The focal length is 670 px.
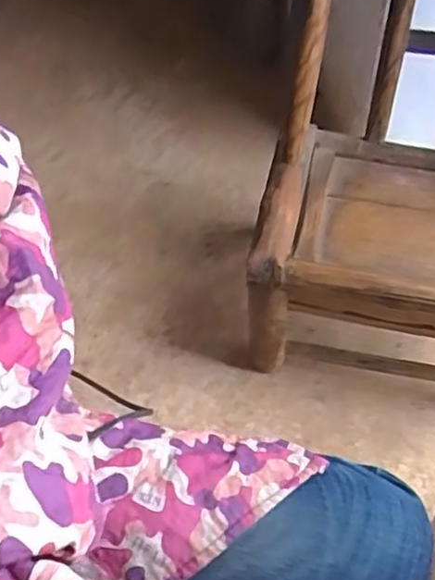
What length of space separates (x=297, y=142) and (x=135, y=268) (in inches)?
14.72

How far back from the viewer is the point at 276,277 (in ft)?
2.511

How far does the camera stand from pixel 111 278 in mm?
1065

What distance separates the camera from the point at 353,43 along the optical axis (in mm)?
1079

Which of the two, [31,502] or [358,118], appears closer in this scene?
[31,502]

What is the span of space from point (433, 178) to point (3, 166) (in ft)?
2.158

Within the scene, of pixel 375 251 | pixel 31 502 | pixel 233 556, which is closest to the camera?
pixel 31 502

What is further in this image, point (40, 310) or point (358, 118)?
point (358, 118)

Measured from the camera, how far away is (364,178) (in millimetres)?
855

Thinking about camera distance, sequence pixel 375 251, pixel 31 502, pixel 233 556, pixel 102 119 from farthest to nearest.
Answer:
pixel 102 119 > pixel 375 251 > pixel 233 556 > pixel 31 502

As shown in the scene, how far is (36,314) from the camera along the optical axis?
289mm

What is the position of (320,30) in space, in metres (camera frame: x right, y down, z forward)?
(0.113, -0.276, 0.759)

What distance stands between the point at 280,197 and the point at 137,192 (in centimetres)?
41.2

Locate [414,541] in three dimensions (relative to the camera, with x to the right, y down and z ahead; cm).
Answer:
(12.3, 15.7, 39.8)

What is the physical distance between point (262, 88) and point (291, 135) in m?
0.551

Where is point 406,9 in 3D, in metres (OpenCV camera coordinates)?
(0.218, -0.315, 0.799)

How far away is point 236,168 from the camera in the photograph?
43.49 inches

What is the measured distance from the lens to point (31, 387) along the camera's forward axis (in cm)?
28.8

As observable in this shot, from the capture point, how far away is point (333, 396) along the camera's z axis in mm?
913

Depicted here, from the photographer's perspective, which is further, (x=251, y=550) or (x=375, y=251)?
(x=375, y=251)

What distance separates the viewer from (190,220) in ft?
3.617

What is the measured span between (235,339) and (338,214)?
0.237 meters

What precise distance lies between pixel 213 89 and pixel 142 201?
513mm
